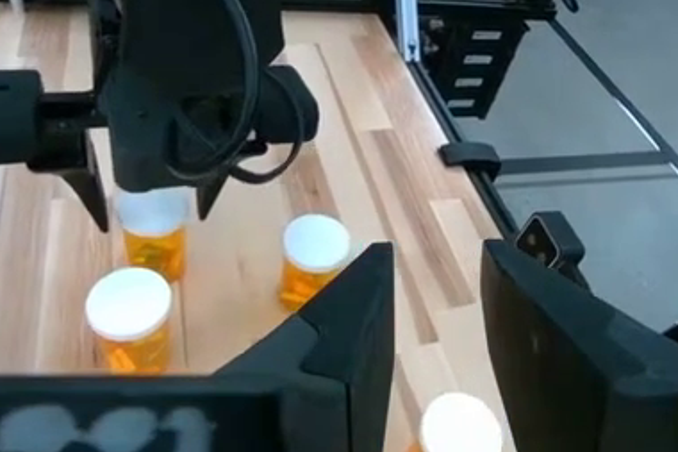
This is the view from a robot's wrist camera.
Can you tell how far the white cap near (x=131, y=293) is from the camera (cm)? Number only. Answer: 33.2
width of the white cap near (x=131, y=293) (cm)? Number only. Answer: 4.5
